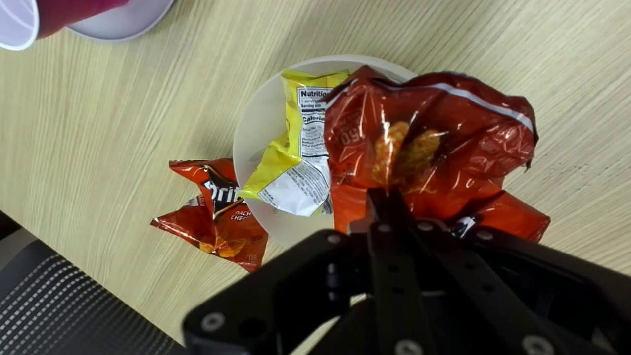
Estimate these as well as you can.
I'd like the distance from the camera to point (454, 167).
around 0.156 meters

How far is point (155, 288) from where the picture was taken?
around 0.640 meters

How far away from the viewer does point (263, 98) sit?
around 0.298 meters

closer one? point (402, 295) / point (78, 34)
point (402, 295)

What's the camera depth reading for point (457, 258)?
around 0.103 meters

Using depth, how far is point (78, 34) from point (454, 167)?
around 0.468 meters

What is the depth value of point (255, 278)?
around 0.102 meters

